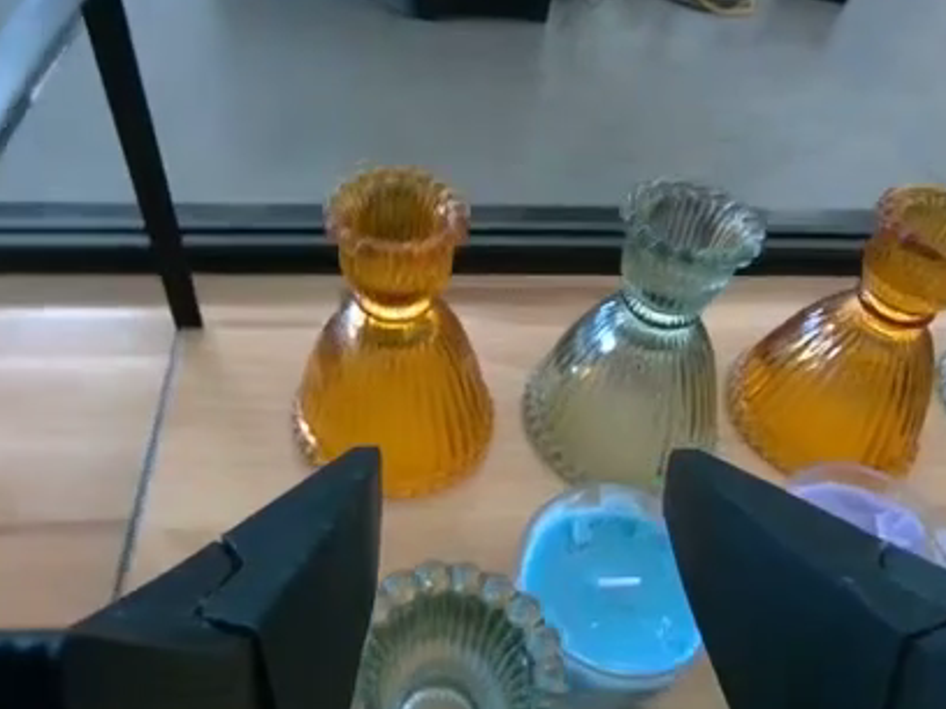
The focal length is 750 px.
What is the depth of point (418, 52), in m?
1.957
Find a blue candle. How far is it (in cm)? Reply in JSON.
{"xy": [599, 571], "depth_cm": 19.3}
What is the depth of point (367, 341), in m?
0.232
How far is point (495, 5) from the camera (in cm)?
212.6
